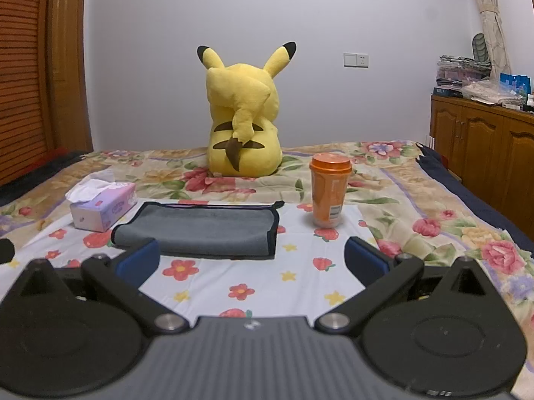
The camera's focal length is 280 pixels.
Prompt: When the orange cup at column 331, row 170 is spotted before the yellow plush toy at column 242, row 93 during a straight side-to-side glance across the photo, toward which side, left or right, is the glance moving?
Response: left

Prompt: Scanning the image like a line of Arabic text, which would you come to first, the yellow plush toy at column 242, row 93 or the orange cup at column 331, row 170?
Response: the orange cup

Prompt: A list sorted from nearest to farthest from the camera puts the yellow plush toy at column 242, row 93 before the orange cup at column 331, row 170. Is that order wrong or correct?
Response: wrong

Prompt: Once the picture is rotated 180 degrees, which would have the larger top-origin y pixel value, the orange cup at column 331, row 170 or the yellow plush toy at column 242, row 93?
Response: the yellow plush toy

